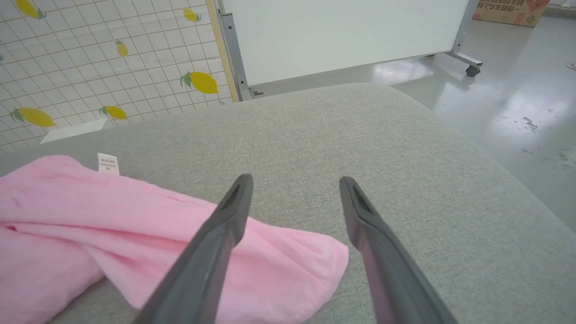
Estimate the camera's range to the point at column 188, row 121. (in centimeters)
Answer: 34
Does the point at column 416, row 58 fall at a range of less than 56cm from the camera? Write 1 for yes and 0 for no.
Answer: 0
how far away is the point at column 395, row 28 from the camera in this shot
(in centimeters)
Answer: 100
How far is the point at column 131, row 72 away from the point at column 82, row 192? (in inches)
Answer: 28
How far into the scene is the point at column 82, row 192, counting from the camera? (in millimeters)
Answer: 182
